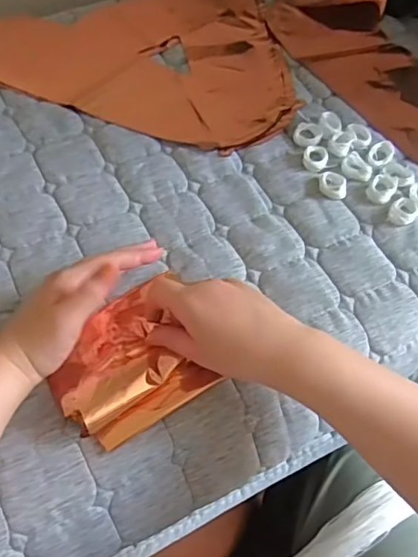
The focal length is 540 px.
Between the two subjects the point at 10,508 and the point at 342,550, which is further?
the point at 342,550

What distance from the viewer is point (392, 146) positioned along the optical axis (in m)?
0.592

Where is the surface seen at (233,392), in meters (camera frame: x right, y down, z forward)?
(0.022, 0.096, 0.451)

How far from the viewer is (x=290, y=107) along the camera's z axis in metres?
0.635

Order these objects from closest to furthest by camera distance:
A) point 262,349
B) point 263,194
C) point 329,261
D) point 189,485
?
point 262,349, point 189,485, point 329,261, point 263,194

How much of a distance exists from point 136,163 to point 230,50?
0.212 meters

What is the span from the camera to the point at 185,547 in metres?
0.660

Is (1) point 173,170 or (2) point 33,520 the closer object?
(2) point 33,520

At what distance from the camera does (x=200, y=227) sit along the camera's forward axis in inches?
21.79

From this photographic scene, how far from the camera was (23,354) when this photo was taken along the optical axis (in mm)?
423

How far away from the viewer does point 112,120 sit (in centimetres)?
64.3

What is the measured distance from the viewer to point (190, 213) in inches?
22.25

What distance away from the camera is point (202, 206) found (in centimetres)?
56.9

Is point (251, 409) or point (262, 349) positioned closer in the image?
point (262, 349)

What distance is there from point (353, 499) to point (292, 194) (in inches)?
13.89

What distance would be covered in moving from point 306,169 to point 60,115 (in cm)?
28.2

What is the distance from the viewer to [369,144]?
1.960 feet

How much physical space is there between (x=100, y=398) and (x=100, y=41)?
0.475m

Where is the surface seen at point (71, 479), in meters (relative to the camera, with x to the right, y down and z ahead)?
(-0.103, 0.155, 0.423)

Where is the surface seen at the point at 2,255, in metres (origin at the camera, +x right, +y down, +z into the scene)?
(-0.191, -0.019, 0.545)

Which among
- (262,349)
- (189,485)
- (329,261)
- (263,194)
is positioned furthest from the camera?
(263,194)

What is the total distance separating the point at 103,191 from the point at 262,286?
0.198 metres

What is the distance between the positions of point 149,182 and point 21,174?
5.17 inches
